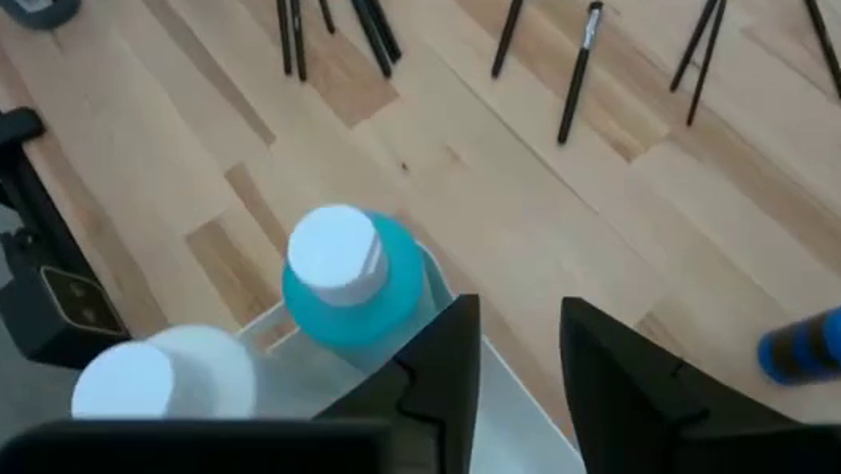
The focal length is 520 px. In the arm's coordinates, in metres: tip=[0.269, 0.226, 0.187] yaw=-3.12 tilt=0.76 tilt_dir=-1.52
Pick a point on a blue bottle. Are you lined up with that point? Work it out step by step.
Blue bottle: pixel (353, 284)
Going straight down, the gripper lands at: (503, 393)
Error right in the picture ≈ -0.047 m
Error up in the picture ≈ 0.019 m
Picture right, in the arm's axes = (cos(yaw), sin(yaw)) = (cos(-3.12), sin(-3.12)) = (-1.000, -0.022)
Picture up, in the arm's axes = (-sin(yaw), cos(yaw)) = (0.022, -1.000)
Move = error right · picture right + error up · picture up = -0.047 · (-1.000, -0.022) + 0.019 · (0.022, -1.000) = (0.047, -0.018) m
Target = tip + move = (0.269, 0.226) + (0.047, -0.018) = (0.316, 0.208) m
Length of the move = √(0.047² + (-0.018)²) = 0.050 m
Lined up (within 0.02 m)? 0.050 ≥ 0.02, so no
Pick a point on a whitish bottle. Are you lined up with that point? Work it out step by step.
Whitish bottle: pixel (146, 378)
Going straight down, the gripper lands at: (503, 393)
Error right in the picture ≈ -0.100 m
Error up in the picture ≈ -0.009 m (as if seen from straight overhead; perspective puts the point's pixel above the landing spot)
Picture right, in the arm's axes = (cos(yaw), sin(yaw)) = (cos(-3.12), sin(-3.12)) = (-1.000, -0.022)
Picture up, in the arm's axes = (-sin(yaw), cos(yaw)) = (0.022, -1.000)
Move = error right · picture right + error up · picture up = -0.100 · (-1.000, -0.022) + (-0.009) · (0.022, -1.000) = (0.100, 0.011) m
Target = tip + move = (0.269, 0.226) + (0.100, 0.011) = (0.369, 0.237) m
Length of the move = √(0.100² + 0.011²) = 0.101 m
Lined up (within 0.02 m)? 0.101 ≥ 0.02, so no
